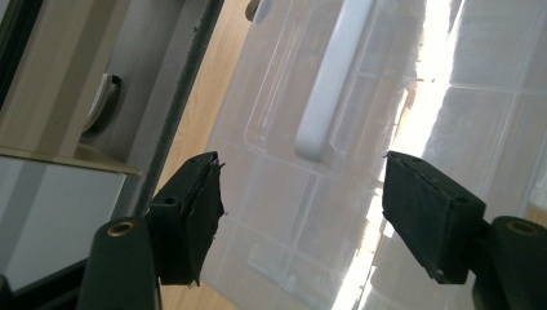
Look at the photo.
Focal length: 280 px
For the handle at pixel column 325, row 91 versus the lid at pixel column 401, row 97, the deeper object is the lid.
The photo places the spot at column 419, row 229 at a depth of eight centimetres.
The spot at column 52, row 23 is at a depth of one hundred six centimetres.
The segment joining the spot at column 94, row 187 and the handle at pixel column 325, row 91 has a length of one hundred forty-eight centimetres.
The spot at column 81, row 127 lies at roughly one hundred twenty-two centimetres from the camera.
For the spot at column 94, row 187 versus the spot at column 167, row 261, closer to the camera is the spot at column 167, row 261.
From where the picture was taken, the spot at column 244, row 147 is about thirty-seven centimetres away.
